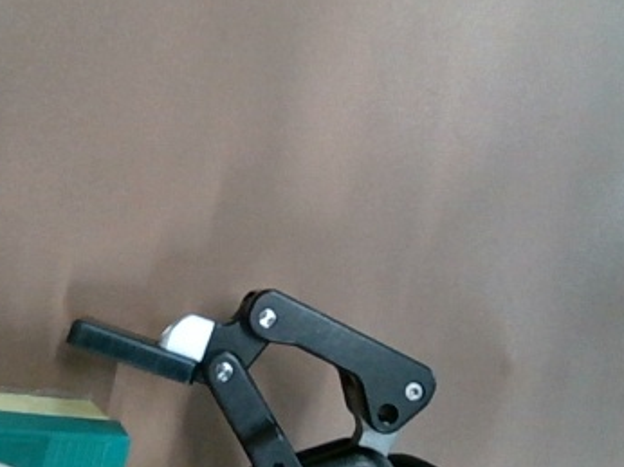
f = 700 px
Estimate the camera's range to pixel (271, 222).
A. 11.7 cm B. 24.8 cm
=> B
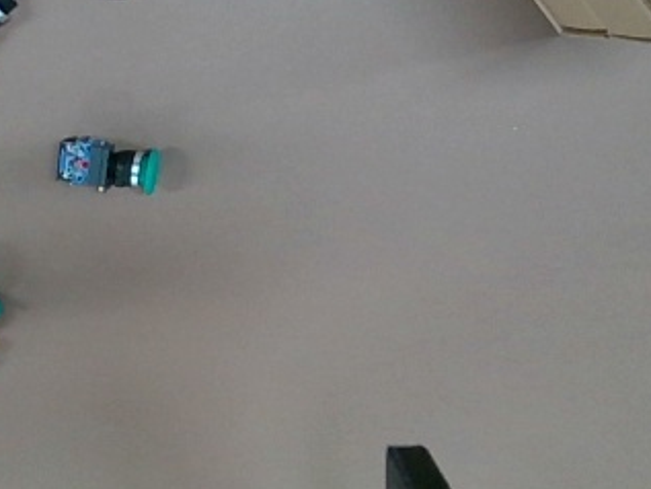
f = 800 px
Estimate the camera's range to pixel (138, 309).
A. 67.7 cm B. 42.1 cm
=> A
